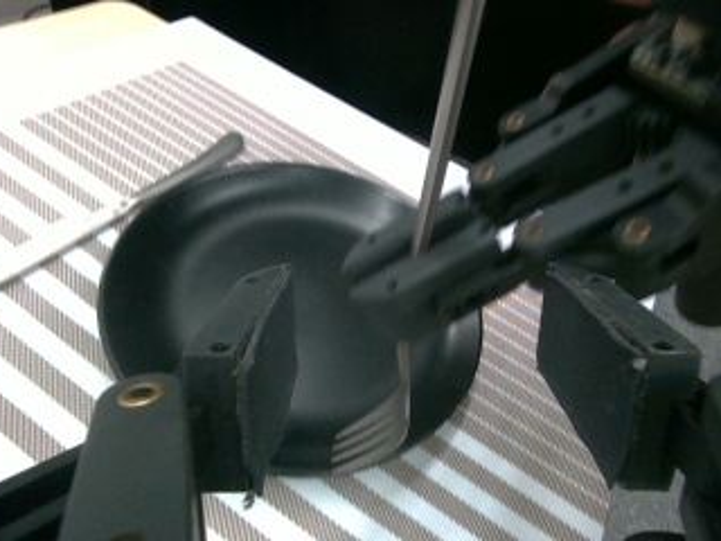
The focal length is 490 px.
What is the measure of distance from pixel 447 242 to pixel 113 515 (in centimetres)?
9.9

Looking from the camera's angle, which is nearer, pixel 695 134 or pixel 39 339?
pixel 695 134

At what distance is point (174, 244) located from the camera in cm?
29.1

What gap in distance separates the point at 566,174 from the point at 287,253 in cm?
20.1

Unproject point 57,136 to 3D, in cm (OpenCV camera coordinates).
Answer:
(-21.2, -9.4, 34.5)

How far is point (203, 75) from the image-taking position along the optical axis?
43.3 centimetres

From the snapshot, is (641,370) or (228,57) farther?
(228,57)

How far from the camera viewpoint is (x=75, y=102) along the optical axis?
372 mm

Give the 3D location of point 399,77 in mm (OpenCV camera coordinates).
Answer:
(93, -452, 1142)

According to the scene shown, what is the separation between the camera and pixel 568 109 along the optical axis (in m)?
0.152

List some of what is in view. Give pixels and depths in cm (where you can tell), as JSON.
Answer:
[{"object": "metal fork", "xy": [447, 102]}, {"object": "black plate", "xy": [199, 237], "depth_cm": 30.1}, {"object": "knife", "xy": [73, 233], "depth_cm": 29.5}]

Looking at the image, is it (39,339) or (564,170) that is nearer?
(564,170)

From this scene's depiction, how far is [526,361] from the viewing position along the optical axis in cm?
31.1

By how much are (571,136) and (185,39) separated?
0.434m

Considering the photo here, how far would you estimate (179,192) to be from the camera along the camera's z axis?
0.302m

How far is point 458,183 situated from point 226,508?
0.301m

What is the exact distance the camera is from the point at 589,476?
0.270 meters

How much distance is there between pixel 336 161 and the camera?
1.305 ft
